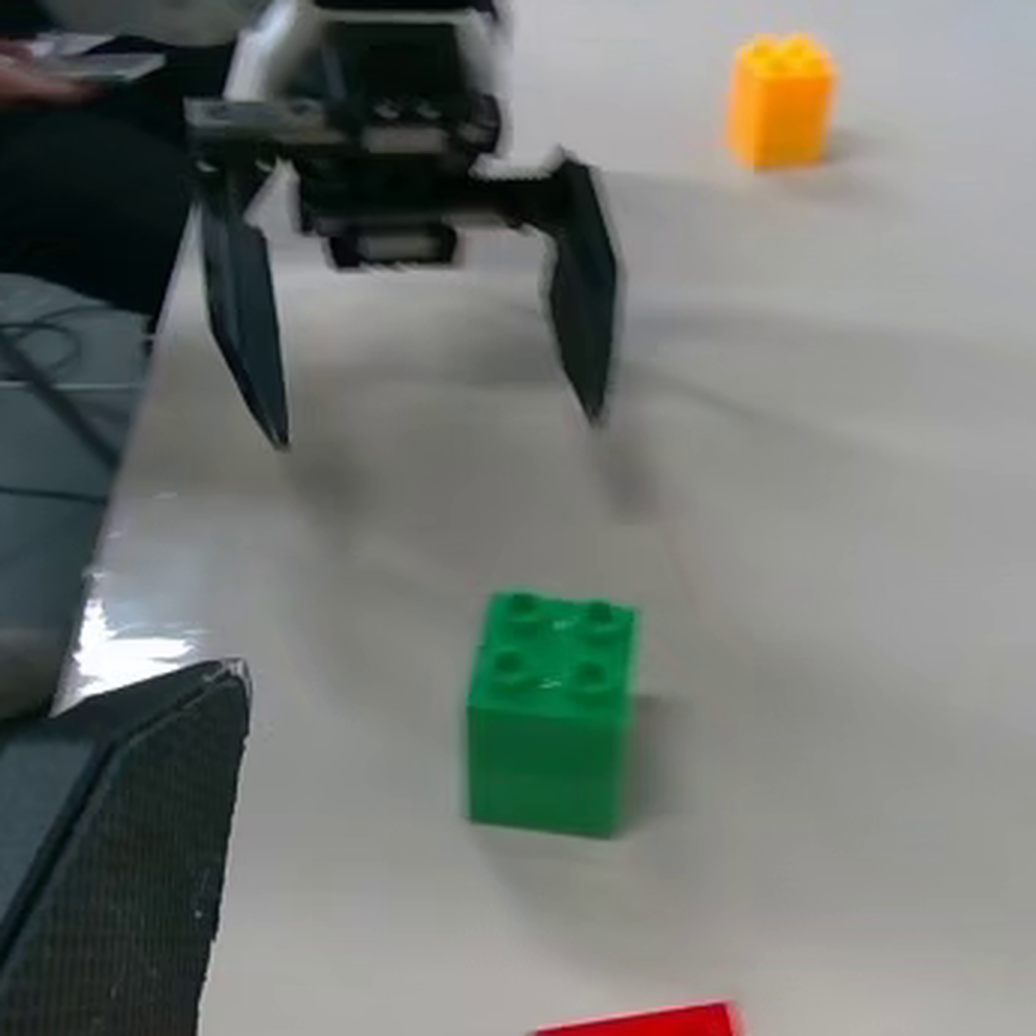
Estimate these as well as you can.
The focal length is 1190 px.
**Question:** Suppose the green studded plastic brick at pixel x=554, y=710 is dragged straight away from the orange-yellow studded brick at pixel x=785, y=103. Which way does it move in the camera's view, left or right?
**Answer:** Left

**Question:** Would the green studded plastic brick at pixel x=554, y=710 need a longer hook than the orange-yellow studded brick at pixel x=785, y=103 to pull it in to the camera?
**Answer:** No

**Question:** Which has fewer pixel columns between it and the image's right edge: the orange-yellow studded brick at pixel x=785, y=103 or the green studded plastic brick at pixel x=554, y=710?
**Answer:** The orange-yellow studded brick

